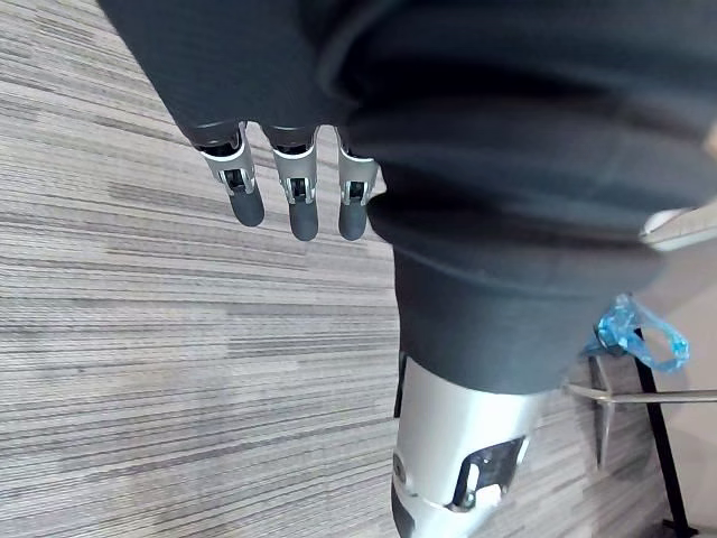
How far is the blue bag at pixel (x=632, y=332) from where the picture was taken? 81.6 cm
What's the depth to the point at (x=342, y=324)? 66.3 cm
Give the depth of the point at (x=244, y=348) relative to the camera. 56.2 cm
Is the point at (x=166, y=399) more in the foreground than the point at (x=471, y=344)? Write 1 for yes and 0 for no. 0
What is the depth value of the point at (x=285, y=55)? 6.6 cm
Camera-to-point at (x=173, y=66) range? 7.3 cm
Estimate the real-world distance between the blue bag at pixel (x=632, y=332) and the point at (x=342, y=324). 70.5 cm
